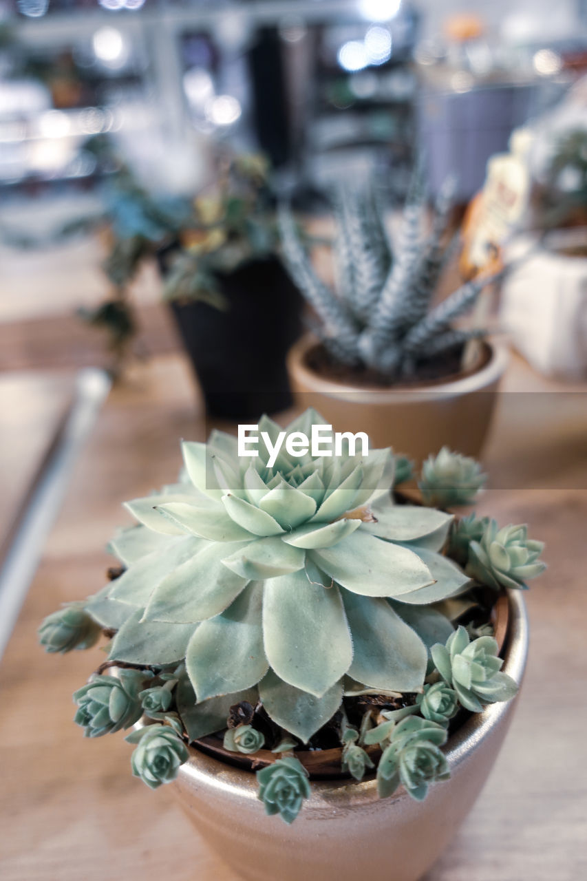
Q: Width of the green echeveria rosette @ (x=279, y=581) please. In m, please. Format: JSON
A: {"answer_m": 0.098}
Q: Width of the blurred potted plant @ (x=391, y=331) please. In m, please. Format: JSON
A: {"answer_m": 0.102}
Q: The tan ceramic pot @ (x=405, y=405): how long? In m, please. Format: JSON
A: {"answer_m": 0.086}
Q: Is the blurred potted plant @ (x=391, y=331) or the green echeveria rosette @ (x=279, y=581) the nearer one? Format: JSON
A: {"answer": "green echeveria rosette"}
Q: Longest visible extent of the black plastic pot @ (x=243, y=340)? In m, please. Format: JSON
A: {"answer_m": 0.092}
